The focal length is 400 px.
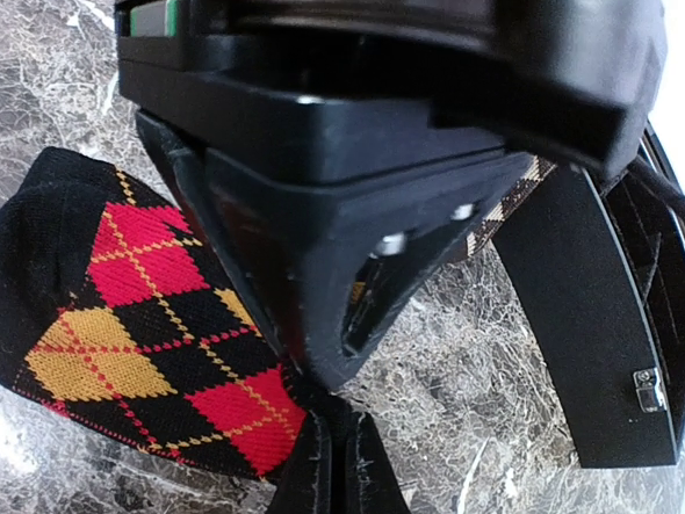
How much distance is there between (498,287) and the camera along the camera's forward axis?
0.754 ft

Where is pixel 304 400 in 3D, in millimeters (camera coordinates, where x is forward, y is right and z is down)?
(129, -13, 49)

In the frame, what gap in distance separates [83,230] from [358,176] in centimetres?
11.7

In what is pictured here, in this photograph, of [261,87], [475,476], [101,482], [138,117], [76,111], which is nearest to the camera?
[261,87]

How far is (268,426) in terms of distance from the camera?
4.82 inches

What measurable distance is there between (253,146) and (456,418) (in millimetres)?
183

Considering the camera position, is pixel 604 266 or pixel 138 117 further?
pixel 604 266

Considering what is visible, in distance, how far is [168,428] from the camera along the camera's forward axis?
110mm

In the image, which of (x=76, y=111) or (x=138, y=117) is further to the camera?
(x=76, y=111)

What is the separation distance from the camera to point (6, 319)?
95 millimetres

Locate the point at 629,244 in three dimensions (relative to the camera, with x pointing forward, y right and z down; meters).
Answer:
(0.284, 0.250, -0.011)

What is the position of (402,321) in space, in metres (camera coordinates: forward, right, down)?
(0.183, 0.028, 0.030)

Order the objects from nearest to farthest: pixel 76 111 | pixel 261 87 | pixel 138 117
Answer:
1. pixel 261 87
2. pixel 138 117
3. pixel 76 111

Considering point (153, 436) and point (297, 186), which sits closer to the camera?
point (297, 186)

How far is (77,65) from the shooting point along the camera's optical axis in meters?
0.137

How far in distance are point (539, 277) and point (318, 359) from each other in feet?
0.618

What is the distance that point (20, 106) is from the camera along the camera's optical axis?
0.119 metres

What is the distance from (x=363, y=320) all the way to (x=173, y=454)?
7.6 centimetres

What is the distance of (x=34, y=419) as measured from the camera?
9.5 cm

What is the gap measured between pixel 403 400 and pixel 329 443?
93 millimetres

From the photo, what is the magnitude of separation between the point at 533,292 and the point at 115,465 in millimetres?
234

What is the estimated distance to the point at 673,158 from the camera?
311 mm

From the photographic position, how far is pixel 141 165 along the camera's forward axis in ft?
0.466
